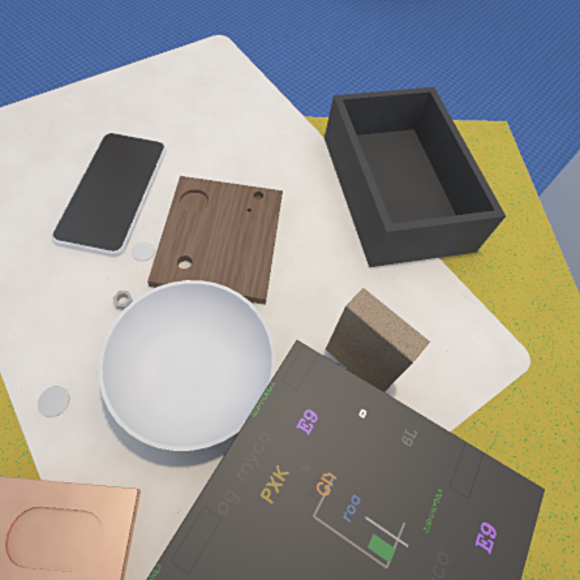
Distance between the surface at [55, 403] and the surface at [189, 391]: 11.1 centimetres
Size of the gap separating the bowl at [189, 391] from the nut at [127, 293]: 2.7 centimetres
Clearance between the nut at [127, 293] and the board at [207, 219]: 1.9 centimetres
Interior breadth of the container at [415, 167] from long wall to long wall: 10.4 centimetres
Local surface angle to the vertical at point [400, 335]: 90°
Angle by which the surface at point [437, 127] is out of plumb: 0°
